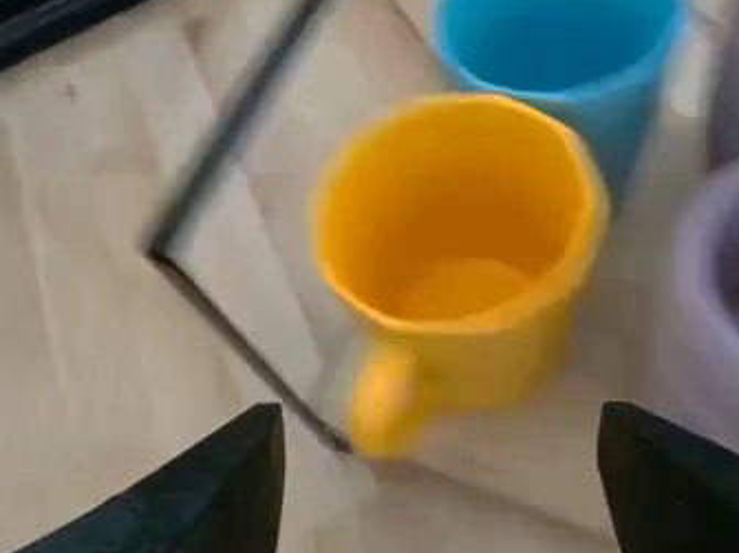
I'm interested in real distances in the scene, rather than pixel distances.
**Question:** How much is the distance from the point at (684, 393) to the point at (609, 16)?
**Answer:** 163 mm.

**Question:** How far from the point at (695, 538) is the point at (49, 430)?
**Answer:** 372 mm.

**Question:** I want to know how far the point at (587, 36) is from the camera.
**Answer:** 296 mm.

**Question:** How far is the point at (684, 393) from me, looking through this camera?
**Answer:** 199 mm.

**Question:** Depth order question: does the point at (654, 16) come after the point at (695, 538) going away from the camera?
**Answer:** Yep.

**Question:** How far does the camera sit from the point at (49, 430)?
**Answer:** 381 mm.

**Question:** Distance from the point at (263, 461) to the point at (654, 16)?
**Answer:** 246 mm.

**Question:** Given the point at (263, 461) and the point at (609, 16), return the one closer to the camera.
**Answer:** The point at (263, 461).

